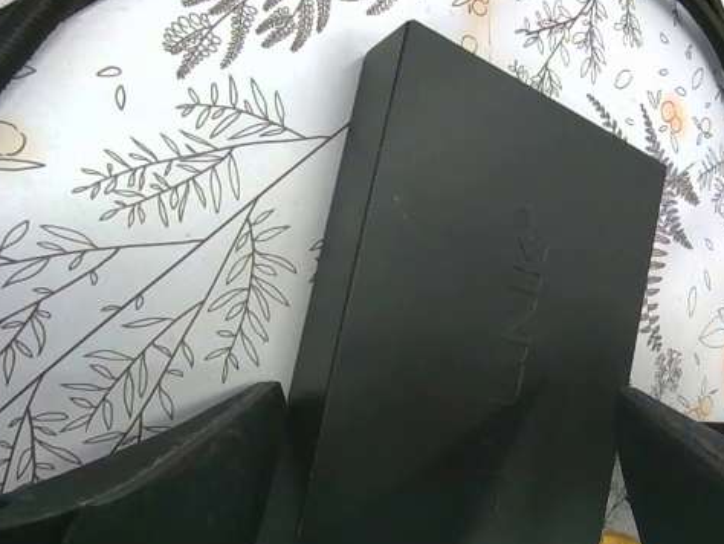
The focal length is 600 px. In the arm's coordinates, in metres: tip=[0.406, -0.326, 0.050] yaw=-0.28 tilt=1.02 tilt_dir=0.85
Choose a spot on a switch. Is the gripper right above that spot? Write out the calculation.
Switch: pixel (480, 307)
Spot straight below the gripper: (442, 399)
Gap right in the picture ≈ 0.011 m
Gap up in the picture ≈ 0.023 m
Picture right, in the arm's axes = (cos(yaw), sin(yaw)) = (cos(-0.28), sin(-0.28)) = (0.961, -0.276)
Picture up, in the arm's axes = (-sin(yaw), cos(yaw)) = (0.276, 0.961)
Move = gap right × picture right + gap up × picture up = 0.011 × (0.961, -0.276) + 0.023 × (0.276, 0.961) = (0.017, 0.019) m
New position = tip + move = (0.406, -0.326) + (0.017, 0.019) = (0.423, -0.307) m
Length of the move = √(0.017² + 0.019²) = 0.025 m
Lined up (within 0.02 m)? 0.025 ≥ 0.02, so no
